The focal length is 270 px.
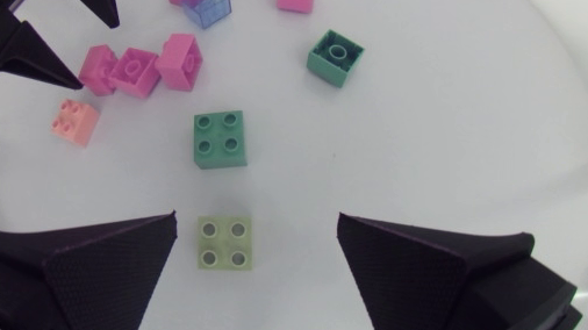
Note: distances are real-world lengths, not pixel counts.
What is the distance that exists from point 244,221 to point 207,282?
0.167 feet

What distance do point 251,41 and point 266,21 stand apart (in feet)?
0.089

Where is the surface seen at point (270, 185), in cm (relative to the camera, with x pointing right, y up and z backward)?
(-1.5, -1.3, -16.9)

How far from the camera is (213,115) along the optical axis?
15.8 cm

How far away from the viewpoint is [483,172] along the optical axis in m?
0.187

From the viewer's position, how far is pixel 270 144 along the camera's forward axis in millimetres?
176

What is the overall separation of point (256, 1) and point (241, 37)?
50 mm

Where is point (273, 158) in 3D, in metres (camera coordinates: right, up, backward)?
(-0.013, 0.004, -0.173)

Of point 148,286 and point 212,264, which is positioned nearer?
point 148,286

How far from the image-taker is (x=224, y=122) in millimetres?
154

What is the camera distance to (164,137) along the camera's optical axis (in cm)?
17.0

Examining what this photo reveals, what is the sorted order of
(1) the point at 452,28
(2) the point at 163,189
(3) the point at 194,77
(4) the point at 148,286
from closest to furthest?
1. (4) the point at 148,286
2. (2) the point at 163,189
3. (3) the point at 194,77
4. (1) the point at 452,28

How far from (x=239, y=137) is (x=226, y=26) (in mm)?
117

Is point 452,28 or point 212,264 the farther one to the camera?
point 452,28

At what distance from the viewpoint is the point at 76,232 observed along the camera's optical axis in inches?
1.92

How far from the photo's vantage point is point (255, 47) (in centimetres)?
19.7

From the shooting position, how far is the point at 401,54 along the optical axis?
0.209m
